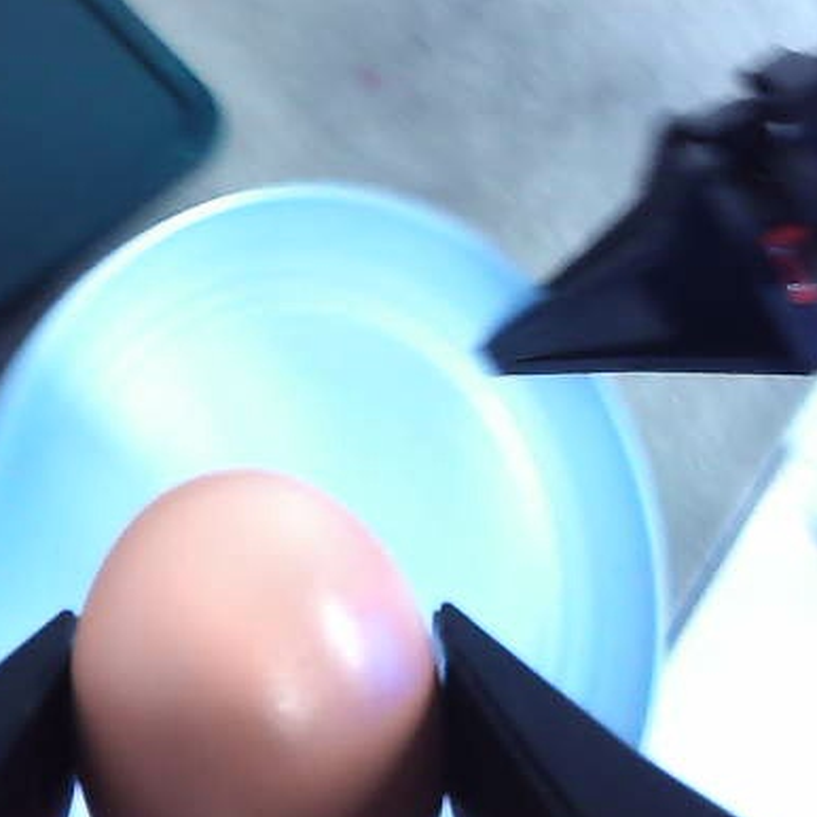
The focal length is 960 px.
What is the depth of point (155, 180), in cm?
38.9
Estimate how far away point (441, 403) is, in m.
0.291
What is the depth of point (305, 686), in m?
0.095
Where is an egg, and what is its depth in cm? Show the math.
Pixel: (257, 676)
Endpoints: (74, 703), (437, 682)
Span in the image = sqrt((437 - 74)**2 + (703 - 682)**2) = 364 px
Actual span ~ 3.9 cm
Distance from the camera = focal length * actual span / span in the image = 960 * 3.9 / 364 = 10.3 cm
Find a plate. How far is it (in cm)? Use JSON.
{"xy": [295, 329], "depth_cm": 27.7}
